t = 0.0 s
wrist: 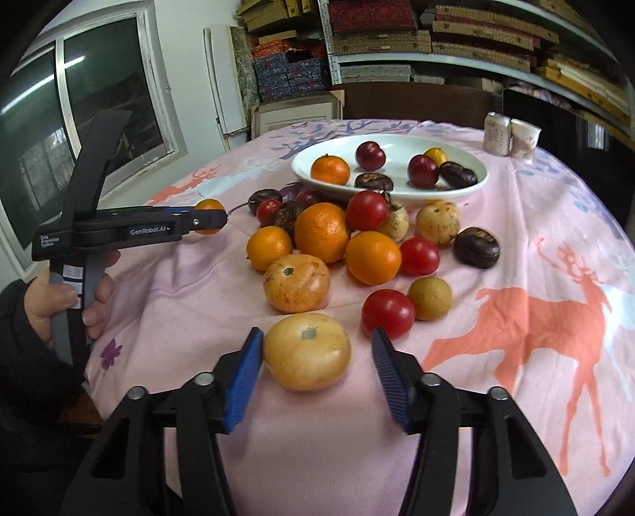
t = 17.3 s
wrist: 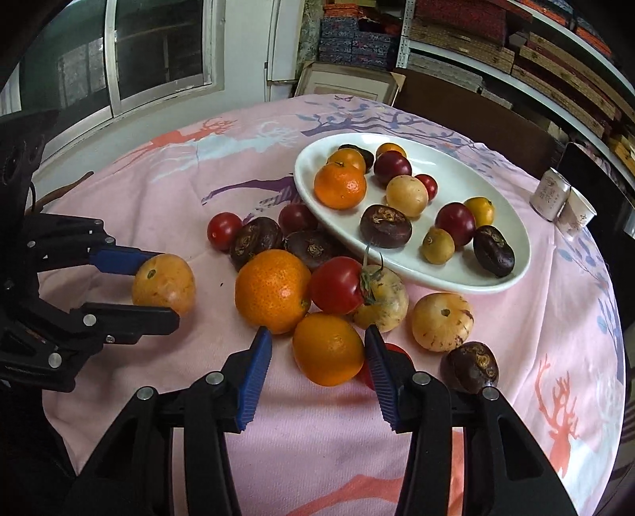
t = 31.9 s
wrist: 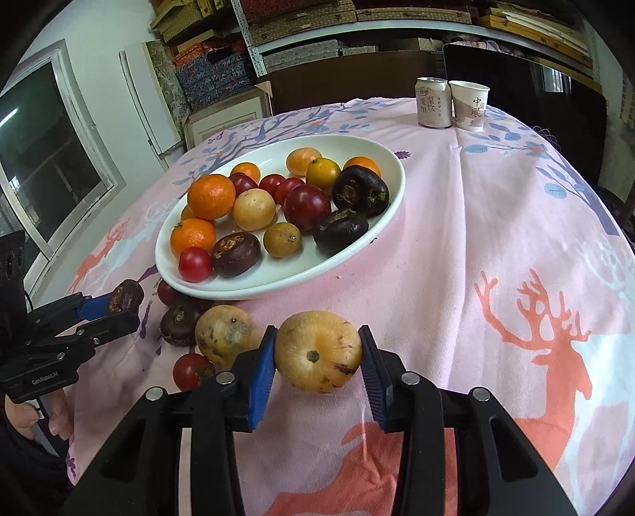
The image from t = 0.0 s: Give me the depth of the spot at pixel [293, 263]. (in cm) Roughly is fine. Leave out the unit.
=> 16
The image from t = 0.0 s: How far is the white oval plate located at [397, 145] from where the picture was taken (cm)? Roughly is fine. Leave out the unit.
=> 36
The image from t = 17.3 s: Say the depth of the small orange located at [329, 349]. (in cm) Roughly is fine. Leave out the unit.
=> 11
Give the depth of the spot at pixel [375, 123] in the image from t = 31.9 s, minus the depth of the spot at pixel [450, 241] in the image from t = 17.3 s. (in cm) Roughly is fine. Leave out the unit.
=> 21
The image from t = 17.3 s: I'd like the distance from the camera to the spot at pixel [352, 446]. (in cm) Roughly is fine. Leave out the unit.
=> 10
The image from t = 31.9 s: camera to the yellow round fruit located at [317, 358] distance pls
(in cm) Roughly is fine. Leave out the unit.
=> 10
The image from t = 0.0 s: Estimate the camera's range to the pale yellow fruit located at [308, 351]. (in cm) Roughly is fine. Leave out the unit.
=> 10
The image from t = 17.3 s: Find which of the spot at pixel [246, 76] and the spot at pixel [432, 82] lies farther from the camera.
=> spot at pixel [246, 76]
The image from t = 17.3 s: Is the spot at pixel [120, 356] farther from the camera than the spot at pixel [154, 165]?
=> No
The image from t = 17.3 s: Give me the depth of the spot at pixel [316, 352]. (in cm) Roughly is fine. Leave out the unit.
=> 11
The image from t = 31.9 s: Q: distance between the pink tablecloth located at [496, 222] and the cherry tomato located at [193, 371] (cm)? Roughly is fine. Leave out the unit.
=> 25
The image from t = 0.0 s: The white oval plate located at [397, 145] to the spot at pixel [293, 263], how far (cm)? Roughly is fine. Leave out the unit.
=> 32
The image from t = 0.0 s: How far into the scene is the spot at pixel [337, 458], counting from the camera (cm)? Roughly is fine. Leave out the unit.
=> 8
